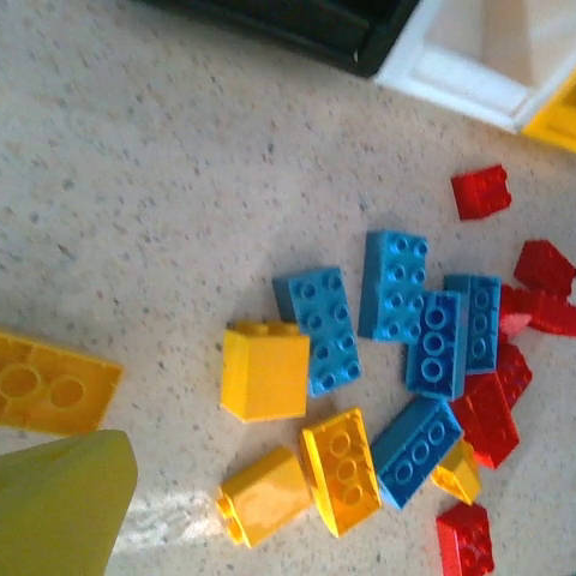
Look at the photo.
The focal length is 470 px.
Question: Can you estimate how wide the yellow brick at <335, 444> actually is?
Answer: Something like 3.6 cm.

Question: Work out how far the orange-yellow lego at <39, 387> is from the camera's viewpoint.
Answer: The orange-yellow lego at <39, 387> sits about 17.2 cm away.

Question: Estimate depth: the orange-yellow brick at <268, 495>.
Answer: Somewhere near 23.3 cm.

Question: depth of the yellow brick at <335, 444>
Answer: Looks like 24.9 cm.

